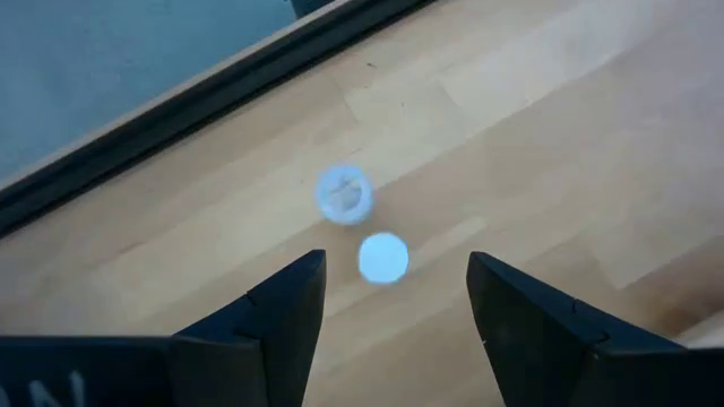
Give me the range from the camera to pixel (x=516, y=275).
8.6 centimetres

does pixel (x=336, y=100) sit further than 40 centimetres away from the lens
no

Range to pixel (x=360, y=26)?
25.2 centimetres

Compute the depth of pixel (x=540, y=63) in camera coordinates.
25.9 centimetres

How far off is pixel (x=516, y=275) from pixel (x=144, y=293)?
25.5 centimetres

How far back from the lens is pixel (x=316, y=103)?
26.0 centimetres

